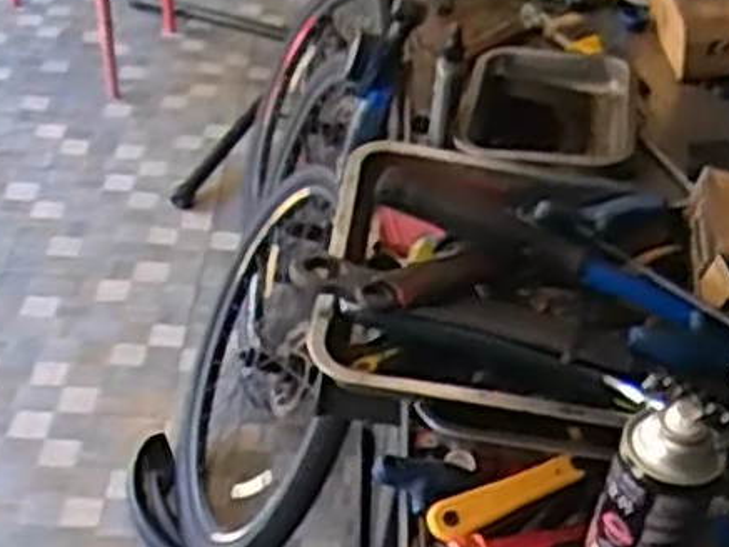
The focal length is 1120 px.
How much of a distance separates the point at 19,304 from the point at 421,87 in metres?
1.279

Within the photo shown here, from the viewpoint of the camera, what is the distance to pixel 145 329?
2264 mm

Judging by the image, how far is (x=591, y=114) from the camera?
1.343 metres

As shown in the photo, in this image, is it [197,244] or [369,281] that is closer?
[369,281]

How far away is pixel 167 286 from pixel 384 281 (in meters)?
1.625

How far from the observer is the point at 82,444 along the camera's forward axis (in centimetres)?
202.8

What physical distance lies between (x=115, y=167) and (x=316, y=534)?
4.226ft

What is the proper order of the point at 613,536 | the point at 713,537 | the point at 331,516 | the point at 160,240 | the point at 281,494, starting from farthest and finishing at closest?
1. the point at 160,240
2. the point at 331,516
3. the point at 281,494
4. the point at 713,537
5. the point at 613,536

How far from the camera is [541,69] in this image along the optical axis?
54.24 inches

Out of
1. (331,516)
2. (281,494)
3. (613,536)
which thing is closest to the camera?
(613,536)

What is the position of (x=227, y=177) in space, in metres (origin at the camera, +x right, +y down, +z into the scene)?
(-0.313, -0.220, 2.650)

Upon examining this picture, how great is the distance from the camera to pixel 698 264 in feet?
2.955

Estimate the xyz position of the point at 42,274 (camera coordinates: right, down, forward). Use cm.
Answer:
(-68.0, 0.5, 245.0)

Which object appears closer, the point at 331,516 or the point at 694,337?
the point at 694,337

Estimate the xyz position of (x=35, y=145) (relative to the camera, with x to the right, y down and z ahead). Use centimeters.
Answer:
(-78.3, -30.3, 278.5)

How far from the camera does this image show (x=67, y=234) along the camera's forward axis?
2.528 metres

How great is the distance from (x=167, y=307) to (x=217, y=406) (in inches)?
15.57

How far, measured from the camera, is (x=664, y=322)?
84.1 centimetres

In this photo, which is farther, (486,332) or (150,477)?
(150,477)

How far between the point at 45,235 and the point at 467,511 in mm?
1920

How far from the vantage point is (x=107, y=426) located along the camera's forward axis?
6.811 ft

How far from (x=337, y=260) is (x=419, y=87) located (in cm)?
56.3

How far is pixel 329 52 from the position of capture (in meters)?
2.379
